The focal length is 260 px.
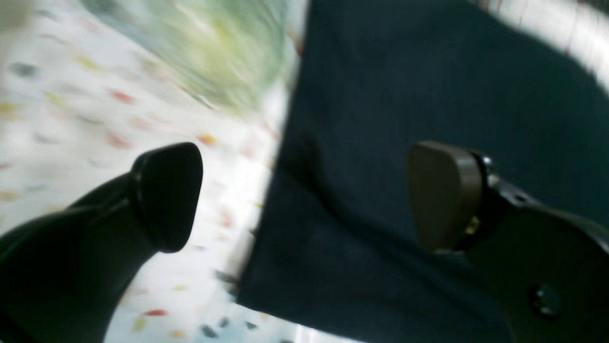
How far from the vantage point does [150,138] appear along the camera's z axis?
200 millimetres

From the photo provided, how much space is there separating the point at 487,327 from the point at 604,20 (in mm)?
481

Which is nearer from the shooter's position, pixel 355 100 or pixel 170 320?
pixel 170 320

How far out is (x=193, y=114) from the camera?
0.211m

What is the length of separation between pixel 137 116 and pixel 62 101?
0.172ft

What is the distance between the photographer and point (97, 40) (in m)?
0.206

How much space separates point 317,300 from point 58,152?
0.720 feet

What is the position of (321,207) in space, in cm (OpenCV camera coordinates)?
(1.0, 2.8, 21.7)

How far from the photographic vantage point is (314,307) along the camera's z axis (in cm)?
20.0

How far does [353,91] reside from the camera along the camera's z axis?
0.243m

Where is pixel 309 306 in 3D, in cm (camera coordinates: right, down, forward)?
(0.0, 10.2, 19.9)

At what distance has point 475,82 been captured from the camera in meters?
0.259

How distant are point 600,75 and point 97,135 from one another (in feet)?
1.926

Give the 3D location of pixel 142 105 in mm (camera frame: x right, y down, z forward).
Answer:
(-132, -54, 204)

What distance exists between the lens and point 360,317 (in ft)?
0.676

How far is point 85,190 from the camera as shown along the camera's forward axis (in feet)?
0.600

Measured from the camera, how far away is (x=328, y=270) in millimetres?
208

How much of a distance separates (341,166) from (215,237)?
0.119 metres
